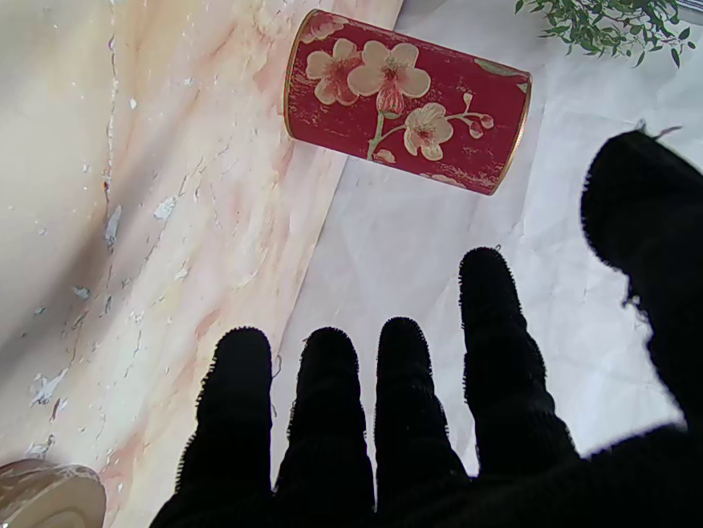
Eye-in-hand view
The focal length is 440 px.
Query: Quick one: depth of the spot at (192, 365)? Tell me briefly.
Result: Roughly 0.304 m from the viewpoint.
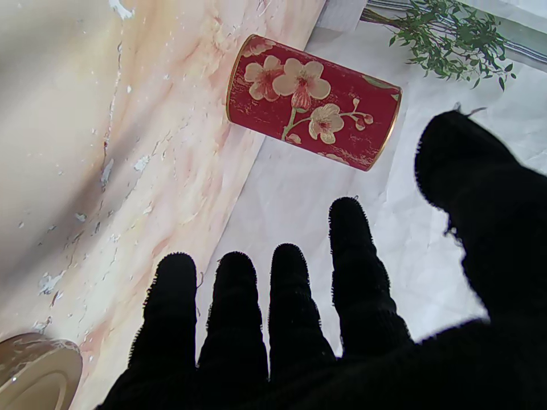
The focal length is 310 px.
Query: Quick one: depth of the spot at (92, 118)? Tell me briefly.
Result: Roughly 0.158 m from the viewpoint.
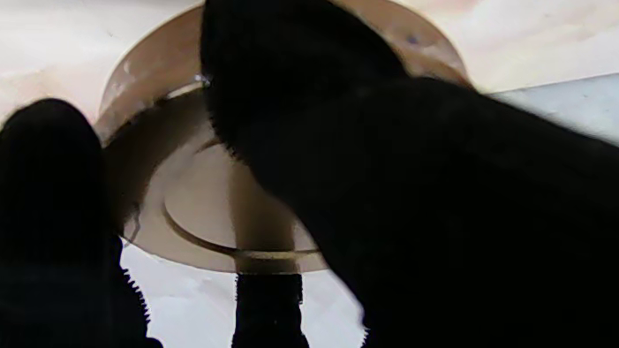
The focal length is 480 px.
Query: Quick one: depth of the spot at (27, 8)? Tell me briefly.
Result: Roughly 0.169 m from the viewpoint.
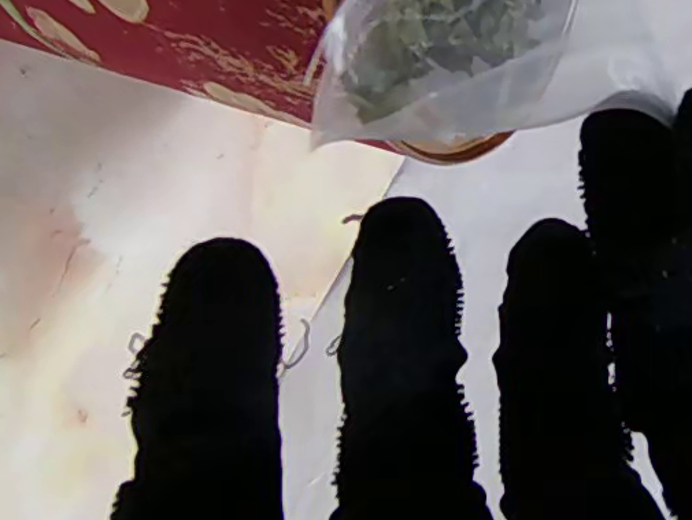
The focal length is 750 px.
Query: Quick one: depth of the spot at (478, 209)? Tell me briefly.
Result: Roughly 0.440 m from the viewpoint.
